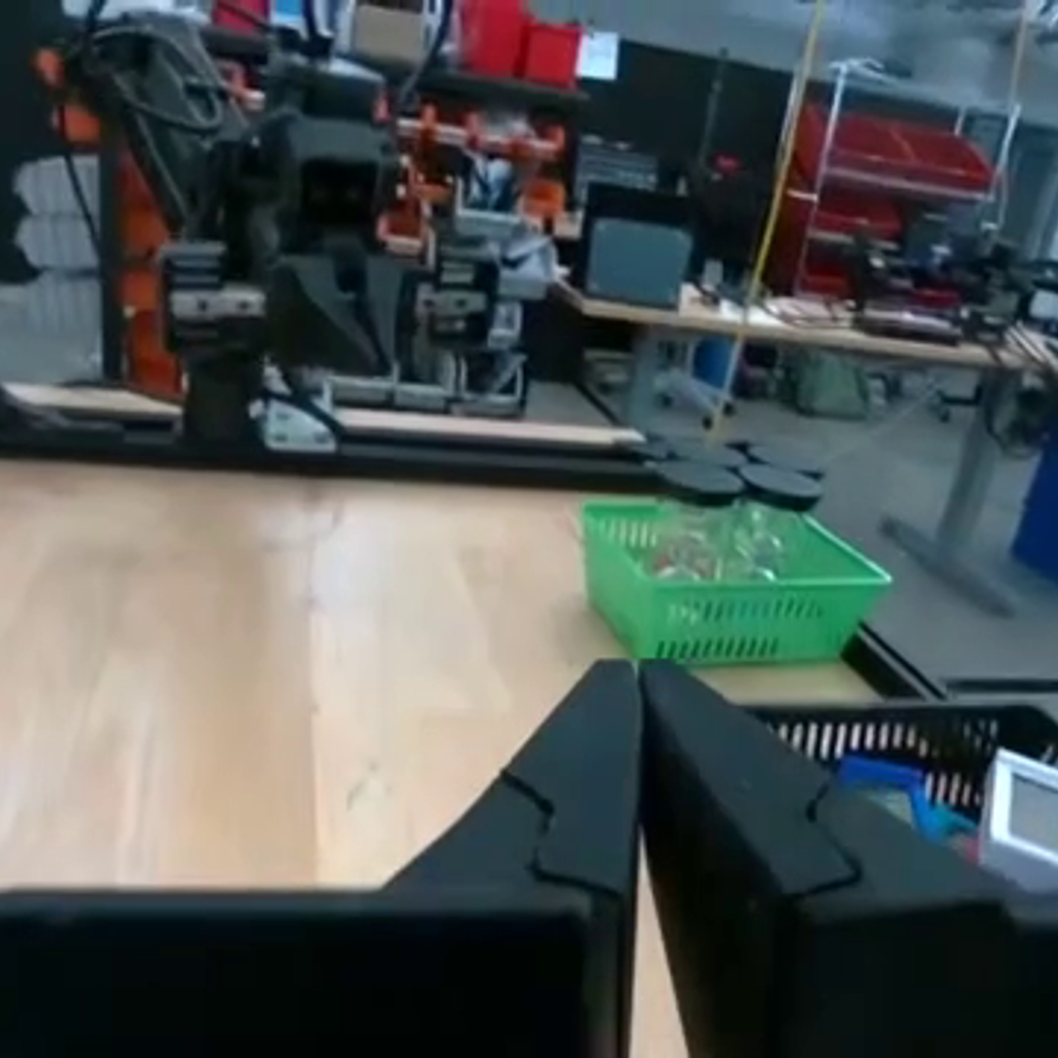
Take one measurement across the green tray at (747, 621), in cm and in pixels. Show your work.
Actual size ≈ 16.0 cm
Edges: (584, 573), (868, 605)
Apparent size = sqrt((868 - 584)^2 + (605 - 573)^2) = 286 px
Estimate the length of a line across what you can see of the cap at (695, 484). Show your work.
Actual size ≈ 4.3 cm
Edges: (661, 479), (742, 492)
Apparent size = sqrt((742 - 661)^2 + (492 - 479)^2) = 82 px
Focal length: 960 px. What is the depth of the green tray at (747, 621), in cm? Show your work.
Depth = focal length * actual size / apparent size = 960 * 16.0 / 286 = 53.7 cm
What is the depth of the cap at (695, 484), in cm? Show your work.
Depth = focal length * actual size / apparent size = 960 * 4.3 / 82 = 50.3 cm
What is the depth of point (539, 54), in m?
2.127
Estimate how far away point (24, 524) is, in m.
0.565
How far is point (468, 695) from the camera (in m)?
0.466
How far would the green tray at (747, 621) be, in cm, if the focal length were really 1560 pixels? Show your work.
Depth = focal length * actual size / apparent size = 1560 * 16.0 / 286 = 87.3 cm
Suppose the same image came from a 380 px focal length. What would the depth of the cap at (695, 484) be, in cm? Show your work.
Depth = focal length * actual size / apparent size = 380 * 4.3 / 82 = 19.9 cm
